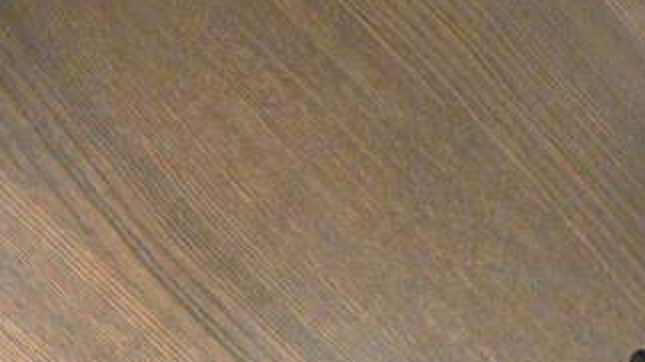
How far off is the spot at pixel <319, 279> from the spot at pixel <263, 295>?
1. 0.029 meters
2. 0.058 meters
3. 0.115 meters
1
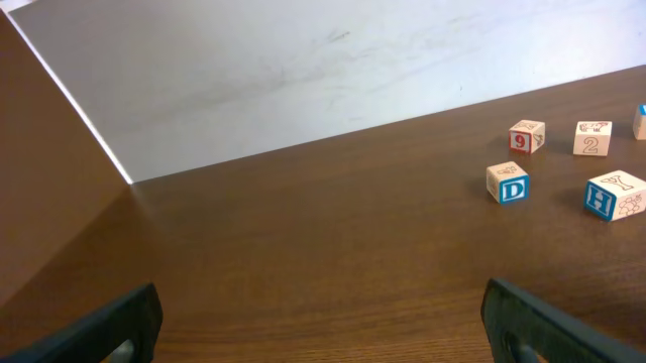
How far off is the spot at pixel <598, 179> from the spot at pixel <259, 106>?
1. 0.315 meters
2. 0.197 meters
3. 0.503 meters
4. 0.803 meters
3
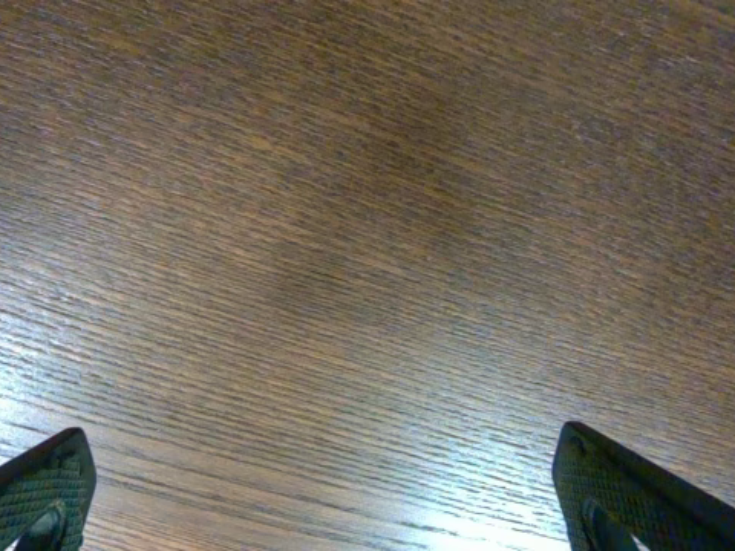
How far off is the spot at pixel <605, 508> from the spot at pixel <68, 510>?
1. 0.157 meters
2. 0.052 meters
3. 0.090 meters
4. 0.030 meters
3
